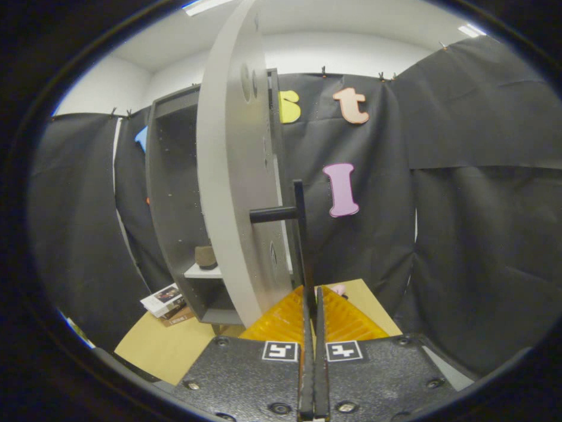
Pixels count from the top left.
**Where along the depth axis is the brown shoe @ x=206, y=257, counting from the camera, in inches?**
It's roughly 21.4 in from the lens.

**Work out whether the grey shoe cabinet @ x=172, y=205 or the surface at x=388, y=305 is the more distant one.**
The farther one is the surface at x=388, y=305.

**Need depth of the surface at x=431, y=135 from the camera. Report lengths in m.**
Maybe 0.625 m.

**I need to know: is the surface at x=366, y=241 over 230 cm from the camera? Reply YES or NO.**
NO

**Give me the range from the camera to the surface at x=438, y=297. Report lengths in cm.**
It's 65.1 cm away.

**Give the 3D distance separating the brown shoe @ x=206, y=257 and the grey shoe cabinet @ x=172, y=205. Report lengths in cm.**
That's roughly 21.5 cm.

